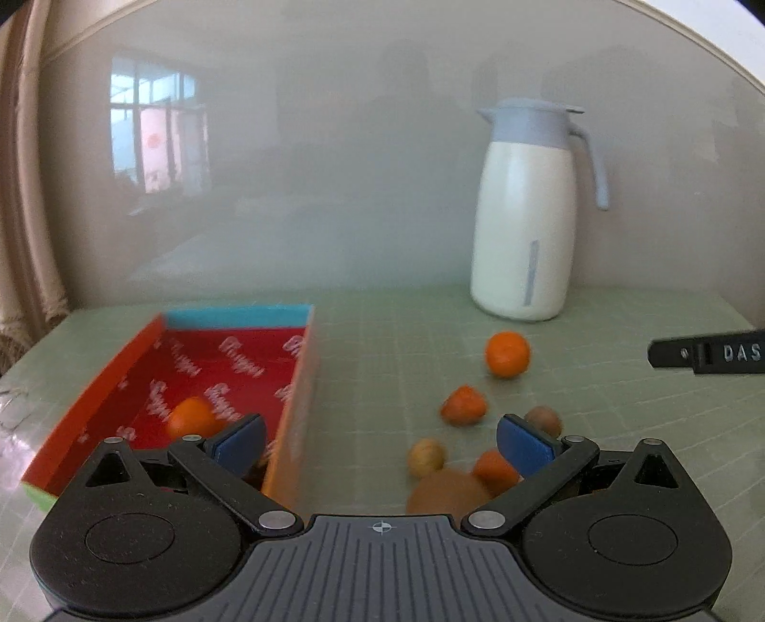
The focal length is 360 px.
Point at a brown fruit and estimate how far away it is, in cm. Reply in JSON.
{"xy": [426, 456], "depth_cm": 21.5}
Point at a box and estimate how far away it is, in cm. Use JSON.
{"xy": [248, 359], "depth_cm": 34.6}
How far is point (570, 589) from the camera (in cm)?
3.9
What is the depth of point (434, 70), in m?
0.392
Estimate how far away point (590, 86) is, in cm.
38.6
